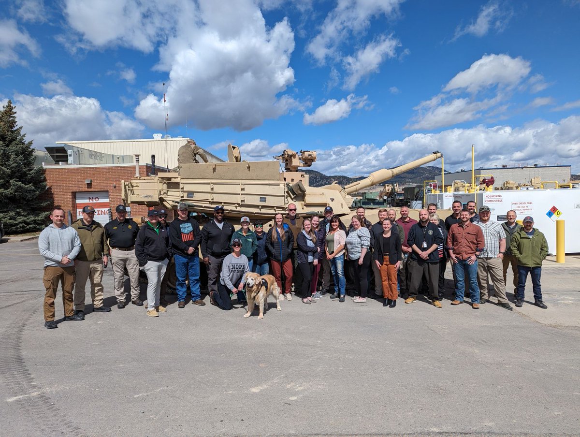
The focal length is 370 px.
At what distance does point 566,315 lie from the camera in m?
6.08

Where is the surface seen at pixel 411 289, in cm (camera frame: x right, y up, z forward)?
(232, -135, 698)

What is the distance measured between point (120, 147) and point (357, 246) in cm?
2896

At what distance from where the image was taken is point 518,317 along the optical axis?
5992mm

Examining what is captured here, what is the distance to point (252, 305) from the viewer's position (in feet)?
20.0

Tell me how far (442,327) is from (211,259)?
13.3 ft

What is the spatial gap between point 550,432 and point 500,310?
3807 mm

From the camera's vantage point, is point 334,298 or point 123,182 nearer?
point 334,298

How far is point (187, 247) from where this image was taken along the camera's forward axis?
6.64 m

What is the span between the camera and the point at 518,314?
6.15 m

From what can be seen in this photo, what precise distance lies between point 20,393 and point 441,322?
5.49 metres

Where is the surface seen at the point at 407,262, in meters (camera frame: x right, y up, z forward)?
(2.33, -0.88, 7.25)

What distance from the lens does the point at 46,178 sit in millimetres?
21141

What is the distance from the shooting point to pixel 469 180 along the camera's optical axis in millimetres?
41281

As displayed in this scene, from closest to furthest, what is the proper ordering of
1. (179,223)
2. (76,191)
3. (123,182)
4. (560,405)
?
(560,405)
(179,223)
(123,182)
(76,191)

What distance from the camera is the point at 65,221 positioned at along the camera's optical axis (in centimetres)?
1995

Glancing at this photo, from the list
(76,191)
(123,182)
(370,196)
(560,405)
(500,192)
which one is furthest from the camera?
(370,196)

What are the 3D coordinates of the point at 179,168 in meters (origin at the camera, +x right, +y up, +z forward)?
(-2.78, 1.24, 9.16)

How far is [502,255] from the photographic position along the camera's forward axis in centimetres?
669

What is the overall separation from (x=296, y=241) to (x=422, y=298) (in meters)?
2.76

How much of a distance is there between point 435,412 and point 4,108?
26967 millimetres

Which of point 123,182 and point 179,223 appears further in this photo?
point 123,182

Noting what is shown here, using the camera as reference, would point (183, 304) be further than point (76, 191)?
No
